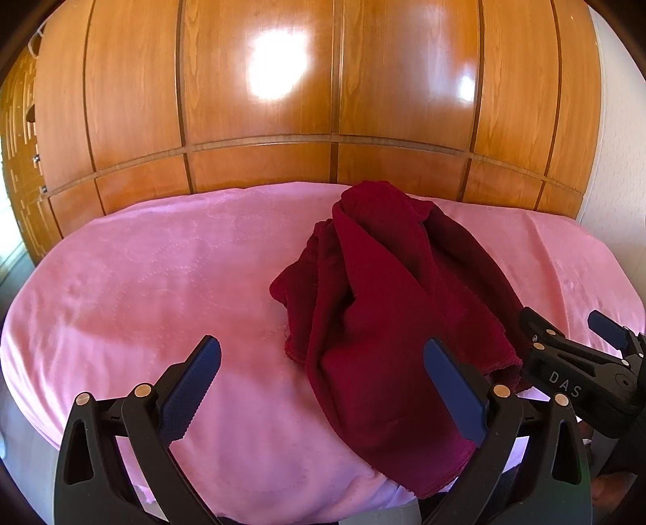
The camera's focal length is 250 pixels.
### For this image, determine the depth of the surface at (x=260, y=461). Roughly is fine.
0.14 m

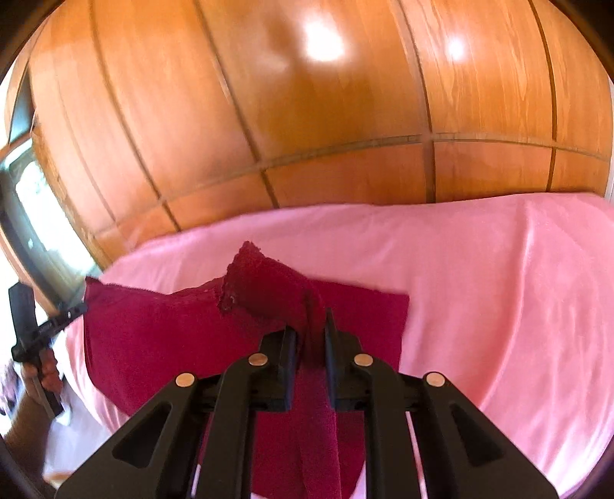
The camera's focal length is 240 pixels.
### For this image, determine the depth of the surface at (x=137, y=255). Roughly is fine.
0.67 m

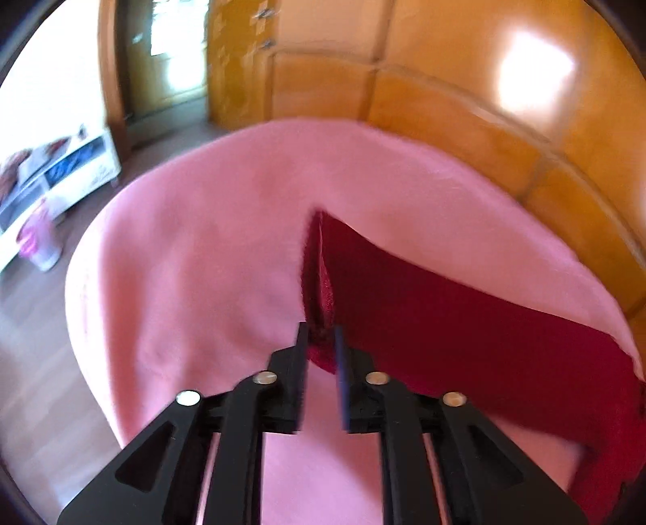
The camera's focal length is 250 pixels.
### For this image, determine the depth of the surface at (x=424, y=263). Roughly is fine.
0.20 m

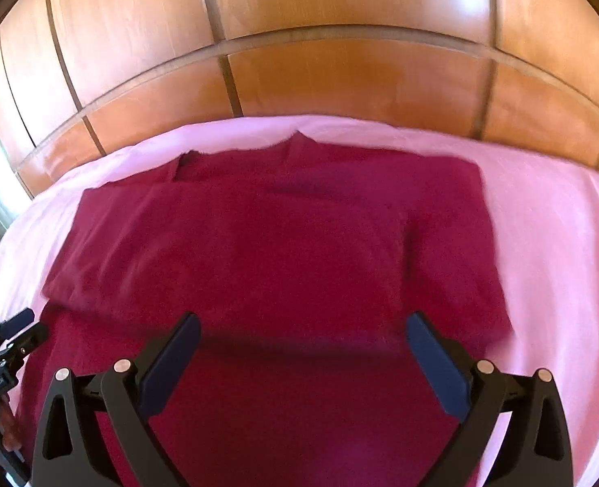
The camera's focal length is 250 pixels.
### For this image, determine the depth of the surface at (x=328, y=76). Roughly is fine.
0.27 m

